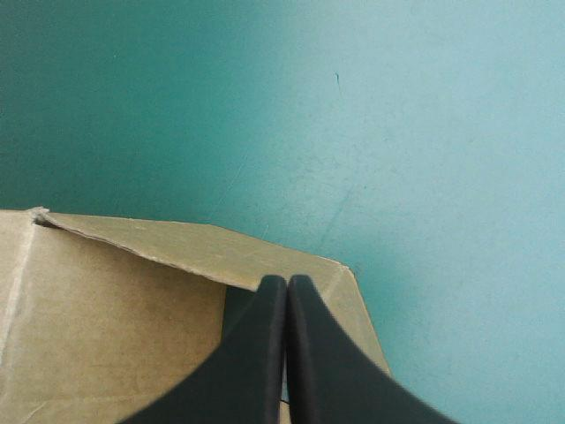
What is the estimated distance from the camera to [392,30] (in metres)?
0.33

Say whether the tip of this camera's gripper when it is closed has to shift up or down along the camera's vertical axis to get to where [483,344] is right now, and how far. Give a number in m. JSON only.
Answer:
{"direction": "down", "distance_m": 0.068}

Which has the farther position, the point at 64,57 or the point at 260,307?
the point at 64,57

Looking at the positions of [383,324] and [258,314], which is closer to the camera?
[258,314]

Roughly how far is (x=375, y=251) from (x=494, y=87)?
0.465 ft

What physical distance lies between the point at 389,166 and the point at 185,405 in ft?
0.89

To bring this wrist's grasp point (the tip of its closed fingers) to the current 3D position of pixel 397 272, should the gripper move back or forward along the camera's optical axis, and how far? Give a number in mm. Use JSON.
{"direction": "forward", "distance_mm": 181}

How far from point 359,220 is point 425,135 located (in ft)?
0.25

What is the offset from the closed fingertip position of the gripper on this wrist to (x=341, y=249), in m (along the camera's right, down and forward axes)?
(0.041, 0.009, 0.190)

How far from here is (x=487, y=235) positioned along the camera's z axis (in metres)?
0.29

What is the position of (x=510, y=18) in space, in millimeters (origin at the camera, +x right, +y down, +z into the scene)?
(162, -123, 312)

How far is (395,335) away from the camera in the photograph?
0.30 m

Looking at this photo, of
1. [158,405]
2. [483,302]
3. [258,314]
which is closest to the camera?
[158,405]

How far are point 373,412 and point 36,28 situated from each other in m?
0.42

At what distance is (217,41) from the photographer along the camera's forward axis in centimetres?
35.2

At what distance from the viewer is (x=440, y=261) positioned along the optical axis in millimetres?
298

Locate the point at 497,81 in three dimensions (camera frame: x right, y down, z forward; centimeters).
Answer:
(15.1, -7.7, 30.7)

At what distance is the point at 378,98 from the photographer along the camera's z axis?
0.32 metres

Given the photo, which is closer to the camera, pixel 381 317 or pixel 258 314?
pixel 258 314

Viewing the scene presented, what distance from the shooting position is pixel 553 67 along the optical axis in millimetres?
301

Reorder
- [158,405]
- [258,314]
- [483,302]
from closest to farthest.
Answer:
[158,405] → [258,314] → [483,302]

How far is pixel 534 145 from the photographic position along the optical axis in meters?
0.30

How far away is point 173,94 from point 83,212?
119 mm

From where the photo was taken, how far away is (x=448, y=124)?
31.0cm

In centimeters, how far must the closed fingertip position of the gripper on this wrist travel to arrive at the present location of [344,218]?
19.8

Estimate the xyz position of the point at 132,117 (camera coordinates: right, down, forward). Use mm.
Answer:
(-120, -60, 354)

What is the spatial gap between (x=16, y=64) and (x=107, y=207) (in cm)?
15.2
